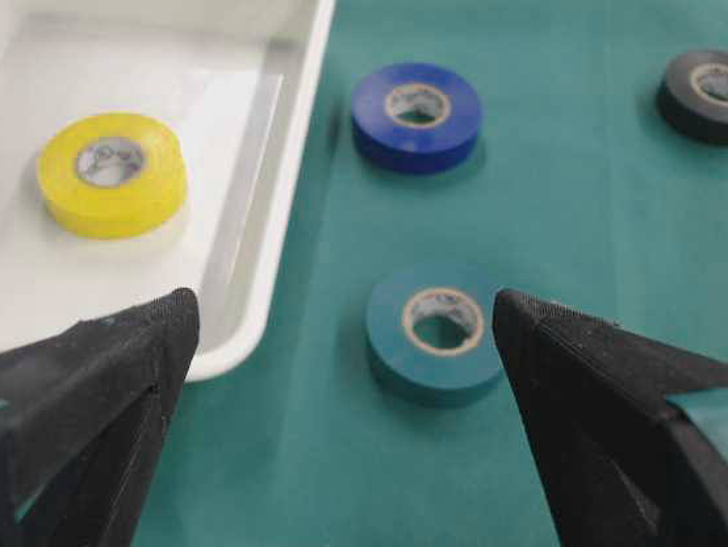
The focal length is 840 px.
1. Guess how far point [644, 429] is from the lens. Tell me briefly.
The depth is 10.3 centimetres.
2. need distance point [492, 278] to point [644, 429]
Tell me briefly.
They're about 32.7 centimetres apart.
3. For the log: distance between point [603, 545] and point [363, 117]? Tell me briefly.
~37.2 centimetres
